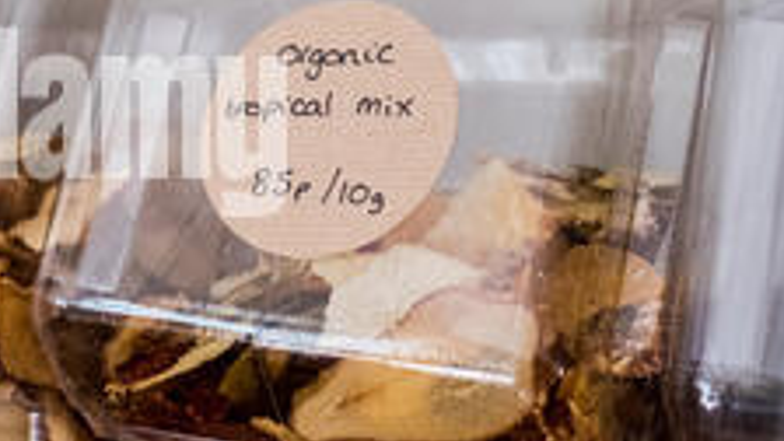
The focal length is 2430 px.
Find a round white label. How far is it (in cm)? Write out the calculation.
Location: (330, 127)
Endpoints: (232, 229), (428, 29)
Span in the image = √((428 - 232)² + (229 - 29)²) = 280 px
Actual span ≈ 7.6 cm
Distance = focal length × actual span / span in the image = 2430 × 7.6 / 280 = 66.0 cm
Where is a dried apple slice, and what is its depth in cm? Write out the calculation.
Location: (432, 379)
Endpoints: (295, 428), (537, 341)
Span in the image = √((537 - 295)² + (428 - 341)²) = 257 px
Actual span ≈ 6.5 cm
Distance = focal length × actual span / span in the image = 2430 × 6.5 / 257 = 61.5 cm
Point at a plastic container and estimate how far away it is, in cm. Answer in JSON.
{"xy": [390, 218], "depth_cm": 63.7}
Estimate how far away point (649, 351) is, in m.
0.633
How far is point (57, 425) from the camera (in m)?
0.730
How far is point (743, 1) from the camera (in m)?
0.643
